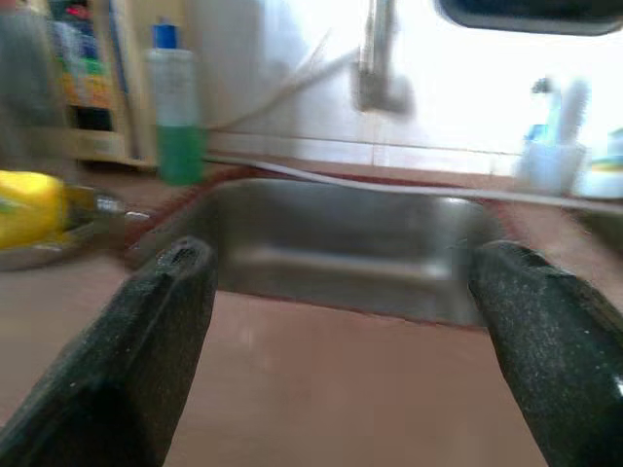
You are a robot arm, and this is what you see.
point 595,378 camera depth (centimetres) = 6.0
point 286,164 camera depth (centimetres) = 63.8
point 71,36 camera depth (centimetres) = 47.5
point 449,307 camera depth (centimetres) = 53.6
